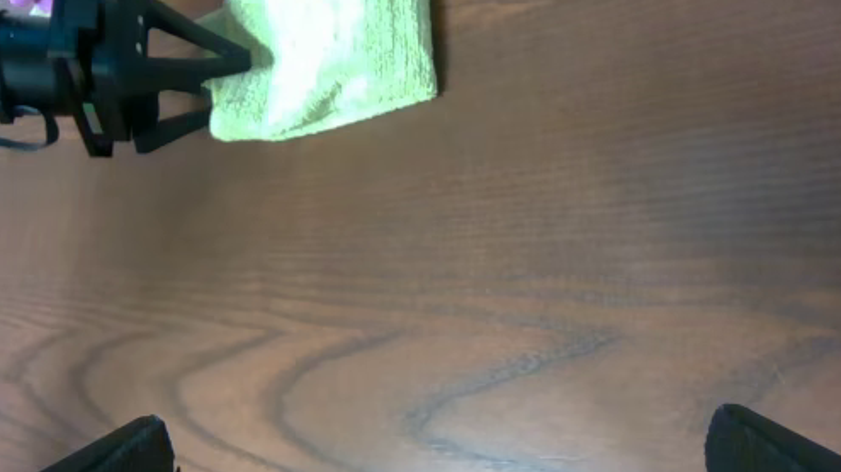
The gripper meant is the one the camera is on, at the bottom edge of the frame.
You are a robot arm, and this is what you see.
tool-frame up/down offset to the green cloth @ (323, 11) (millimetres; count down as positive):
-66
the green cloth forward distance from tips along the approach axis (millimetres):
287
sideways move to the green cloth (millimetres; positive means right):
-64
